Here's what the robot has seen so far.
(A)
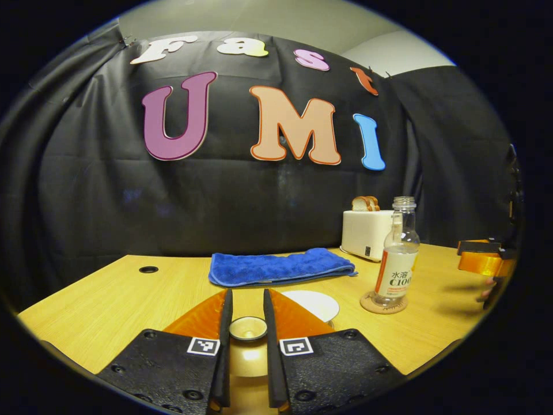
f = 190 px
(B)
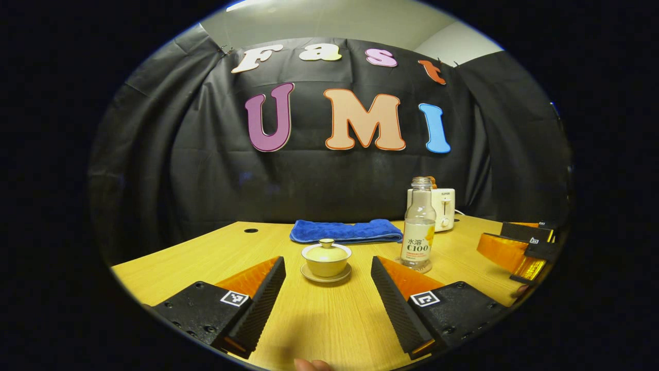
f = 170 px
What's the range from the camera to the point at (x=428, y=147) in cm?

65 centimetres

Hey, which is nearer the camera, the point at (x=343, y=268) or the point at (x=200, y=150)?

The point at (x=343, y=268)

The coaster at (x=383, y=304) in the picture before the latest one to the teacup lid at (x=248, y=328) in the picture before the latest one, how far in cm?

26 centimetres

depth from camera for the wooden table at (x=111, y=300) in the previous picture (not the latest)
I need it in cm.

19 centimetres

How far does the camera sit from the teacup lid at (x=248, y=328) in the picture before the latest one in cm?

9 centimetres

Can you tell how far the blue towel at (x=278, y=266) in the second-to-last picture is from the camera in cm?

38 centimetres

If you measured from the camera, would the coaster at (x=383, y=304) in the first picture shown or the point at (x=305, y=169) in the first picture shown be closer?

The coaster at (x=383, y=304) in the first picture shown

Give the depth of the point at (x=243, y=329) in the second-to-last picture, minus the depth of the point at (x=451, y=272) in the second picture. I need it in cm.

-13 centimetres

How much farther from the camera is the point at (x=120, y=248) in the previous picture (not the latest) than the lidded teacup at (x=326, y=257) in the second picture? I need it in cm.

19 centimetres

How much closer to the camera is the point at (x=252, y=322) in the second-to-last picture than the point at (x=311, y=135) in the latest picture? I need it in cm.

54 centimetres

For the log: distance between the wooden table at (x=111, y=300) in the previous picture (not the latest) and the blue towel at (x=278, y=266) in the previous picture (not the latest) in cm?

36 centimetres

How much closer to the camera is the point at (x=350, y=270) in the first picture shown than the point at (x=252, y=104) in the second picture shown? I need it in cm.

20 centimetres

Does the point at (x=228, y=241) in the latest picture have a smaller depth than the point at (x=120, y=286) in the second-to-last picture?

No

